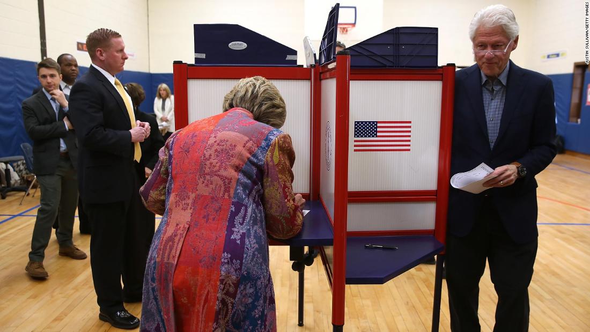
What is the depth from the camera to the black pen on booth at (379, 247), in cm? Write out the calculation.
Edge pixels: (364, 245), (397, 248)
Physical span across the line of sight ≈ 14.6 cm
Apparent span = sqrt((397 - 364)^2 + (248 - 245)^2) = 33 px
Focal length ≈ 450 px
Depth = focal length * physical span / apparent span = 450 * 14.6 / 33 = 199.1 cm
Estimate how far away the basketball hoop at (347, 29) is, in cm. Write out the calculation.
Edge pixels: (338, 27), (354, 27)
Physical span across the line of sight ≈ 32.1 cm
Apparent span = 354 - 338 = 16 px
Depth = focal length * physical span / apparent span = 450 * 32.1 / 16 = 902.8 cm
